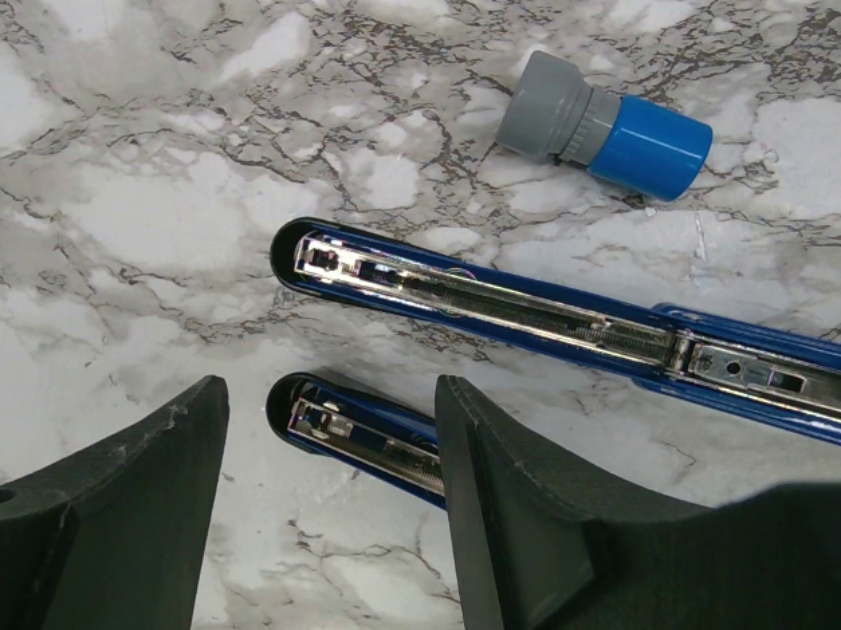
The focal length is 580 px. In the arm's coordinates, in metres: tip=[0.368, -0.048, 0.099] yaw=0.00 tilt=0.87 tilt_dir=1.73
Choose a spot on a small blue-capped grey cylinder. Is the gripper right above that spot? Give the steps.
Small blue-capped grey cylinder: pixel (584, 126)
Where the gripper would land: (380, 359)
Offset right in the image: about 0.071 m
Offset up in the image: about 0.079 m
Image right, in the arm's axes = (cos(yaw), sin(yaw)) = (cos(0.00), sin(0.00)) = (1.000, 0.000)
Image up, in the arm's axes = (-sin(yaw), cos(yaw)) = (0.000, 1.000)
Move = offset right * image right + offset up * image up = 0.071 * (1.000, 0.000) + 0.079 * (0.000, 1.000) = (0.071, 0.079) m
New position = tip + move = (0.368, -0.048) + (0.071, 0.079) = (0.439, 0.031) m
Distance to move = sqrt(0.071^2 + 0.079^2) = 0.106 m
Lined up (within 0.02 m)? 0.106 >= 0.02, so no
